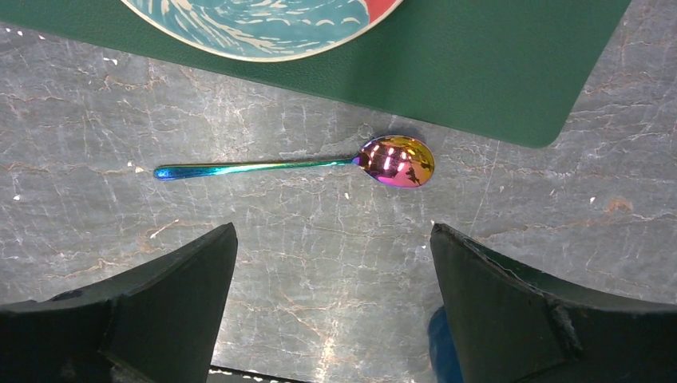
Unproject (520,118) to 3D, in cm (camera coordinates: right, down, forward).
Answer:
(12.8, -5.2, 24.0)

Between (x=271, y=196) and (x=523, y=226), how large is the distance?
0.669 ft

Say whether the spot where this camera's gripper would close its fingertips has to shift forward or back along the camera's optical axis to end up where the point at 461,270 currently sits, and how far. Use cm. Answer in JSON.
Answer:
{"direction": "back", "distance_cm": 3.5}

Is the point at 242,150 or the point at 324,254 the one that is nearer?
the point at 242,150

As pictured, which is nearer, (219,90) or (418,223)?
(219,90)

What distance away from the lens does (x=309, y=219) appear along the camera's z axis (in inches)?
11.06

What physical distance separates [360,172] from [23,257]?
1.017 feet

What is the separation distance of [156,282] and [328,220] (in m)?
0.200

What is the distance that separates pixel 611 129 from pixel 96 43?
0.359 m

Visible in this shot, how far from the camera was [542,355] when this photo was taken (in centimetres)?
7.0

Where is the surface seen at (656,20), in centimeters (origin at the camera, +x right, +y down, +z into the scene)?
(19.9, -10.7, 21.3)

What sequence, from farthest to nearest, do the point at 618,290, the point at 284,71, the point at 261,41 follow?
the point at 618,290 > the point at 284,71 > the point at 261,41

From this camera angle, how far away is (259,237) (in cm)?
28.9

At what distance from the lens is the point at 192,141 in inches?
10.04

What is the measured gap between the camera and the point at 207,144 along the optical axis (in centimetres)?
25.6

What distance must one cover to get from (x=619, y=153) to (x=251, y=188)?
0.904 ft

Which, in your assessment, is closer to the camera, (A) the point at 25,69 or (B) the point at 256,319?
(A) the point at 25,69

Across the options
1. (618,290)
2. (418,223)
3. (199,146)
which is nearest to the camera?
(199,146)

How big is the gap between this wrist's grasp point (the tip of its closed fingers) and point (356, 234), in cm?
13.9

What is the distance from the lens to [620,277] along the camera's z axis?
0.297m

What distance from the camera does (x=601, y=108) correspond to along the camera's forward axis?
0.236m

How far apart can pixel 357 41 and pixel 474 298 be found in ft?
0.582

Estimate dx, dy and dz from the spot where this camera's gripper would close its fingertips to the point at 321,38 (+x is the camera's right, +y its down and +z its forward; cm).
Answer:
(-0.7, -10.6, 4.9)

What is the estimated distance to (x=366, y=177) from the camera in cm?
26.4

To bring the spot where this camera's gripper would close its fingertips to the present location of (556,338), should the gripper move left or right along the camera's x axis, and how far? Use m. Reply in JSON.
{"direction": "right", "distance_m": 0.043}

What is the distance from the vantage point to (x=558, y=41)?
21.9 cm

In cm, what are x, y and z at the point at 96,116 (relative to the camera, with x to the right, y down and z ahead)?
(-17.5, -5.5, 24.9)
